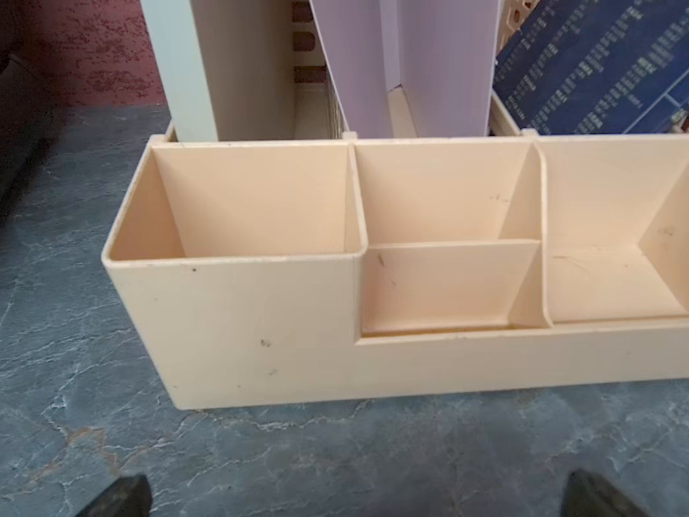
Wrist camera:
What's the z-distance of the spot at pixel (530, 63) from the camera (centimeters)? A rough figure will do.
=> 27 centimeters
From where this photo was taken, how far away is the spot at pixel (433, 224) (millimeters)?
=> 212 millimeters
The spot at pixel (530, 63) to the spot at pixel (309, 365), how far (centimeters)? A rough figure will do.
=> 22 centimeters
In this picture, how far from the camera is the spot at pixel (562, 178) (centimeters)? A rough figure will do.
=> 20 centimeters
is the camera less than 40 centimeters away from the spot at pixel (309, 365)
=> yes
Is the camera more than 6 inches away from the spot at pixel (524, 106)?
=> yes
